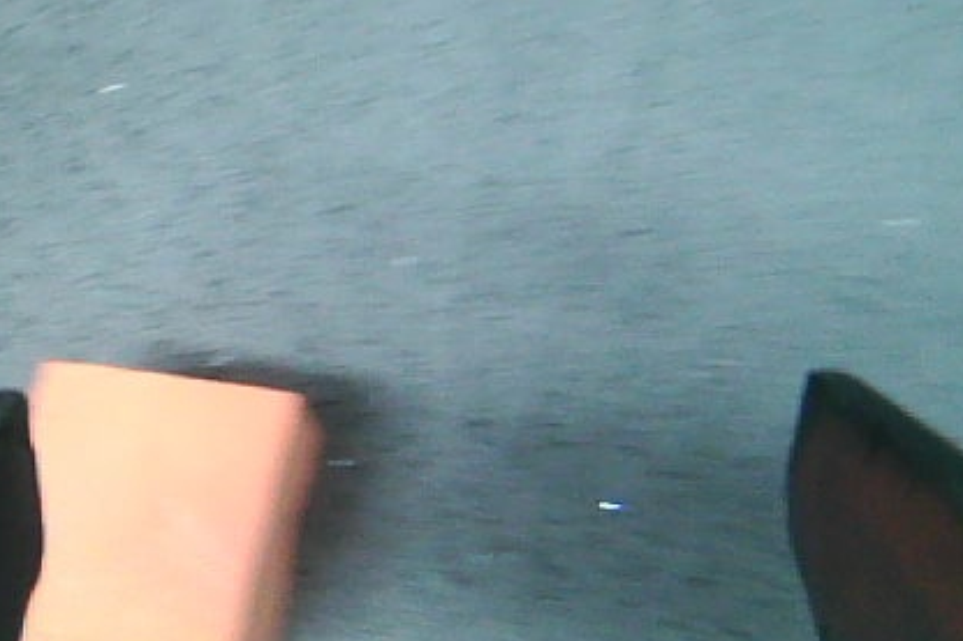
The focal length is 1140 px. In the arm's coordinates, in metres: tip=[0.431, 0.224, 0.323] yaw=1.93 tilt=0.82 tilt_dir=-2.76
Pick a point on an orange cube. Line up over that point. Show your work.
Orange cube: at (174, 477)
Where the gripper would land: (461, 624)
Error right in the image ≈ -0.061 m
Error up in the image ≈ 0.025 m
Image right, in the arm's axes = (cos(yaw), sin(yaw)) = (cos(1.93), sin(1.93)) = (-0.352, 0.936)
Image up, in the arm's axes = (-sin(yaw), cos(yaw)) = (-0.936, -0.352)
Move = error right · image right + error up · image up = -0.061 · (-0.352, 0.936) + 0.025 · (-0.936, -0.352) = (-0.002, -0.066) m
Target = tip + move = (0.431, 0.224) + (-0.002, -0.066) = (0.429, 0.158) m
Distance to move = √((-0.002)² + (-0.066)²) = 0.066 m
Lined up to begin with (within 0.02 m)? 0.066 ≥ 0.02, so no
